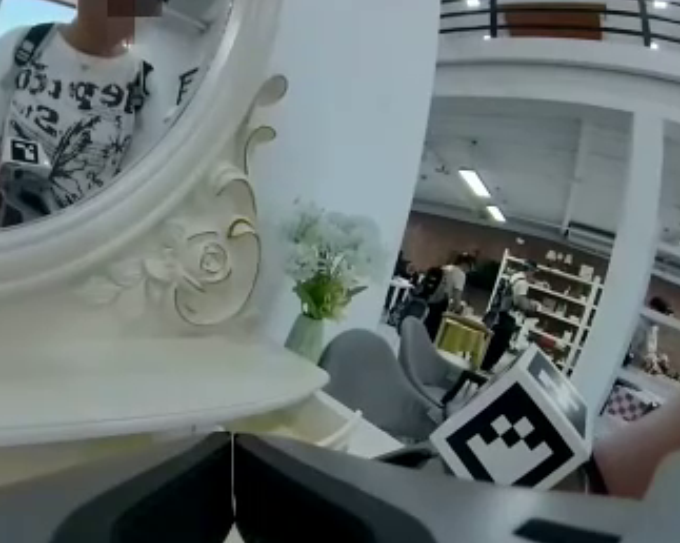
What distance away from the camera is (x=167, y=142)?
25.4cm

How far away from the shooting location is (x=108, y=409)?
17.7cm

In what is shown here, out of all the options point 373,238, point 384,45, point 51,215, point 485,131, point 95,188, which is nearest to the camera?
point 51,215

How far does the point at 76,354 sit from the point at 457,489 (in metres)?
0.297

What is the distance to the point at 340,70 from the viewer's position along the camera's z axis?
48.1cm

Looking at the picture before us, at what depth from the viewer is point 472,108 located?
111.58 inches

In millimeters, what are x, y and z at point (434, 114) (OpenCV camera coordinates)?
(1084, -1665, 3387)

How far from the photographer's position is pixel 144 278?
0.884ft

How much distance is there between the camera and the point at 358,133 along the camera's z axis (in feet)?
1.882

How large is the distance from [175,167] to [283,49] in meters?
0.240

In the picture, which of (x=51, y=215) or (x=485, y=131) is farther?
(x=485, y=131)

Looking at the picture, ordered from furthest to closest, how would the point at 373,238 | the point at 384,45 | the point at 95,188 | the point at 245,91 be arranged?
the point at 384,45 → the point at 373,238 → the point at 245,91 → the point at 95,188

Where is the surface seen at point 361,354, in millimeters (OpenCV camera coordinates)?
(57, 205, 798)

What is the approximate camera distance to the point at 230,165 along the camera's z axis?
316 mm

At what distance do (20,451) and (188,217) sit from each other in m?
0.280

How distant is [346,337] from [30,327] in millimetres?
660

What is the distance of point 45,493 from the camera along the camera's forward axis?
0.142ft

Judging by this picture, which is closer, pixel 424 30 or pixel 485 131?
pixel 424 30

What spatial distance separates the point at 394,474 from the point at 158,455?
68 mm

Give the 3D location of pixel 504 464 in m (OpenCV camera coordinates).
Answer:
(0.095, 0.101, 0.161)

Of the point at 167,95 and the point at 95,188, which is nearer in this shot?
the point at 95,188

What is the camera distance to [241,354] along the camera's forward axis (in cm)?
34.2

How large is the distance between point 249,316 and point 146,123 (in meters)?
0.264
